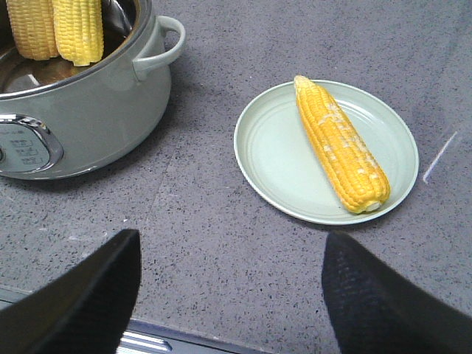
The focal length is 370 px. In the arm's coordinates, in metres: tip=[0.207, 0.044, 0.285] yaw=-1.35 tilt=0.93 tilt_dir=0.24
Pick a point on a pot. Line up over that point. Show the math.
Pot: pixel (71, 119)
Where the gripper would land: (237, 344)
Gap right in the picture: about -0.145 m
Gap up in the picture: about 0.164 m
Picture right, in the arm's axes = (cos(yaw), sin(yaw)) = (cos(-1.35), sin(-1.35)) = (0.219, -0.976)
Picture up, in the arm's axes = (-sin(yaw), cos(yaw)) = (0.976, 0.219)
Move = gap right * picture right + gap up * picture up = -0.145 * (0.219, -0.976) + 0.164 * (0.976, 0.219) = (0.128, 0.177) m
Goal = tip + move = (0.207, 0.044) + (0.128, 0.177) = (0.335, 0.221) m
Length of the move = sqrt(0.128^2 + 0.177^2) = 0.218 m
Lined up before the move (within 0.02 m)? 0.218 >= 0.02, so no
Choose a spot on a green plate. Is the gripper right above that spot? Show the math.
Green plate: pixel (277, 161)
Where the gripper would land: (237, 344)
Gap right in the picture: about 0.043 m
Gap up in the picture: about 0.182 m
Picture right, in the arm's axes = (cos(yaw), sin(yaw)) = (cos(-1.35), sin(-1.35)) = (0.219, -0.976)
Picture up, in the arm's axes = (-sin(yaw), cos(yaw)) = (0.976, 0.219)
Move = gap right * picture right + gap up * picture up = 0.043 * (0.219, -0.976) + 0.182 * (0.976, 0.219) = (0.187, -0.002) m
Goal = tip + move = (0.207, 0.044) + (0.187, -0.002) = (0.394, 0.042) m
Length of the move = sqrt(0.187^2 + (-0.002)^2) = 0.187 m
Lined up (within 0.02 m)? 0.187 >= 0.02, so no
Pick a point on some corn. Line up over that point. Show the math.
Corn: pixel (359, 182)
Where the gripper would land: (237, 344)
Gap right in the picture: about 0.113 m
Gap up in the picture: about 0.132 m
Picture right, in the arm's axes = (cos(yaw), sin(yaw)) = (cos(-1.35), sin(-1.35)) = (0.219, -0.976)
Picture up, in the arm's axes = (-sin(yaw), cos(yaw)) = (0.976, 0.219)
Move = gap right * picture right + gap up * picture up = 0.113 * (0.219, -0.976) + 0.132 * (0.976, 0.219) = (0.154, -0.081) m
Goal = tip + move = (0.207, 0.044) + (0.154, -0.081) = (0.361, -0.037) m
Length of the move = sqrt(0.154^2 + (-0.081)^2) = 0.174 m
Lined up before the move (within 0.02 m)? 0.174 >= 0.02, so no
